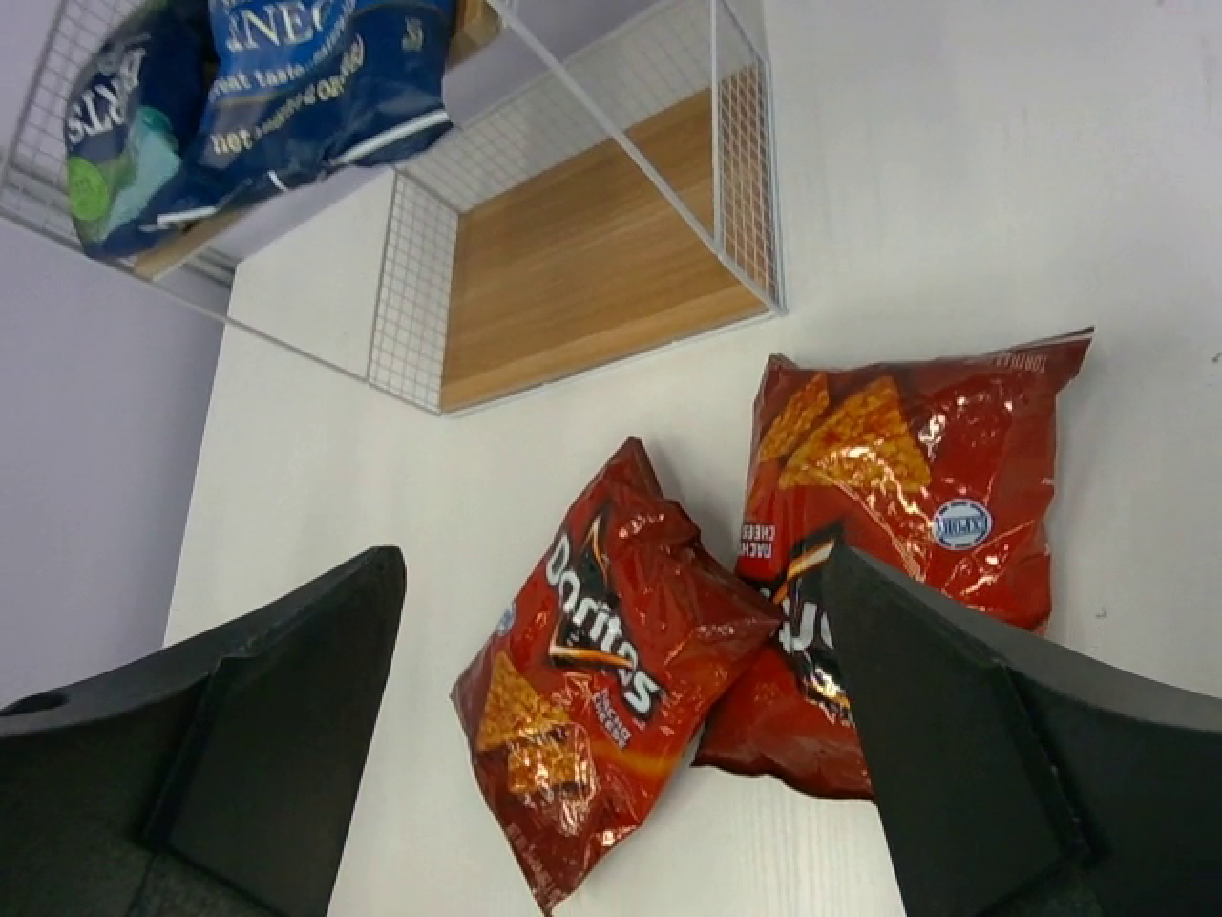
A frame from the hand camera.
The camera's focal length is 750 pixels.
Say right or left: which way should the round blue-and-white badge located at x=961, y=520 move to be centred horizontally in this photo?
left
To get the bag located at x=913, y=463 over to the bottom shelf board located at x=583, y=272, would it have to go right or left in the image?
left
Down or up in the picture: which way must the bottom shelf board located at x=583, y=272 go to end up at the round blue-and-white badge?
down
